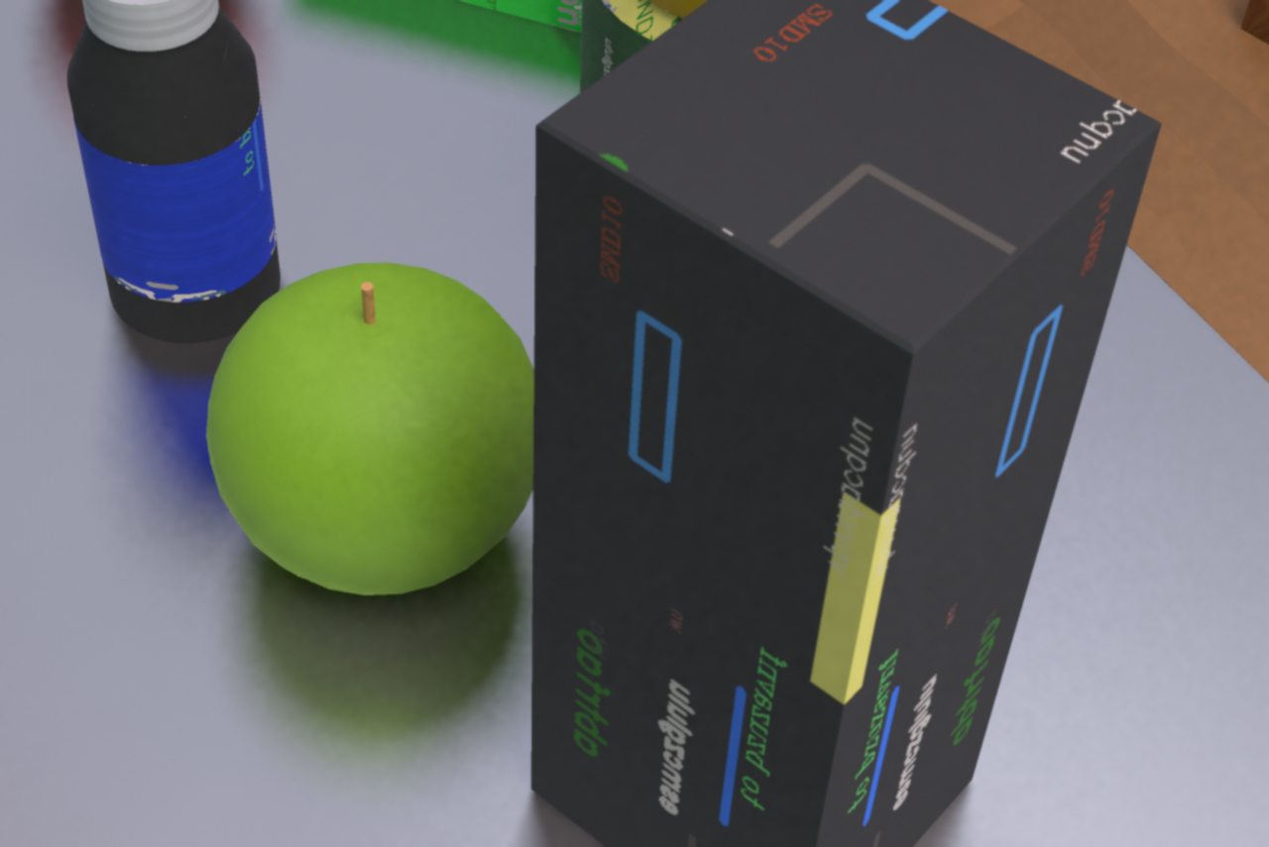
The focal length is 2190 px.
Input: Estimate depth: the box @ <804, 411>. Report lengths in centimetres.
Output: 32.6
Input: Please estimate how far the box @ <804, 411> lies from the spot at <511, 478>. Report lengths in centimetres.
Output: 15.7
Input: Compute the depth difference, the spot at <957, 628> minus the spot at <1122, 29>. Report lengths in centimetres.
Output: -25.3
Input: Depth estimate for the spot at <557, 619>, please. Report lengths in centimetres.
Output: 41.7
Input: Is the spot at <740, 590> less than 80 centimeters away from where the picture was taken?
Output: Yes
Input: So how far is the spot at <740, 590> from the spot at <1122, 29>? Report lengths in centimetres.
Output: 34.3
